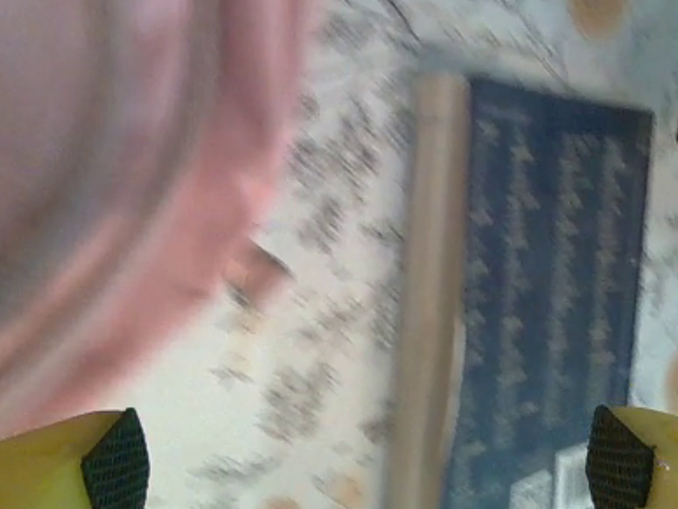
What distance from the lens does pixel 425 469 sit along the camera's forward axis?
0.235 meters

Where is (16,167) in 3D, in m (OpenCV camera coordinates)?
(-0.079, -0.021, 0.166)

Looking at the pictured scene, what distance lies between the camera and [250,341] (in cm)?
20.9

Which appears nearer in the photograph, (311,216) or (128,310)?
(128,310)

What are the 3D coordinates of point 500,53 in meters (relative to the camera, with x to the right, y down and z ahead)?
(0.060, -0.075, 0.246)

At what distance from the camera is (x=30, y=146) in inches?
6.56

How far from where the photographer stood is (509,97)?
0.229 meters

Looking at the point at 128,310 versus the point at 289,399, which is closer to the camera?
the point at 128,310

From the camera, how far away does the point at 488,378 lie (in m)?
0.242

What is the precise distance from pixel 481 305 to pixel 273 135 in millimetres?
91

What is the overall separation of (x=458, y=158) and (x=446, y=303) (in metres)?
0.046

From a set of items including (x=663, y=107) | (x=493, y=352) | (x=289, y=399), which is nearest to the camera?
(x=289, y=399)

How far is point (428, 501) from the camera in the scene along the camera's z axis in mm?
236

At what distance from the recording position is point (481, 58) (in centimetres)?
24.1

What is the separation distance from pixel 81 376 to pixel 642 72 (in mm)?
257

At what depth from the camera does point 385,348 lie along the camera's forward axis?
9.35 inches

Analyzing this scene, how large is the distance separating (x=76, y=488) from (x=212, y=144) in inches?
5.07

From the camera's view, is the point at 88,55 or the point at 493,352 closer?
the point at 88,55

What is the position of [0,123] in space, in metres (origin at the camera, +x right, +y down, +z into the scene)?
(-0.081, -0.031, 0.162)

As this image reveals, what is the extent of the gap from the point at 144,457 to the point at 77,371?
9.3 centimetres

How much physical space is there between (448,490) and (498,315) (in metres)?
0.061

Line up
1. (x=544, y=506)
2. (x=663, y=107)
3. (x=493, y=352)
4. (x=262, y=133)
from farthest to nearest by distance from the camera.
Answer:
(x=663, y=107)
(x=544, y=506)
(x=493, y=352)
(x=262, y=133)

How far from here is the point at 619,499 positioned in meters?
0.087
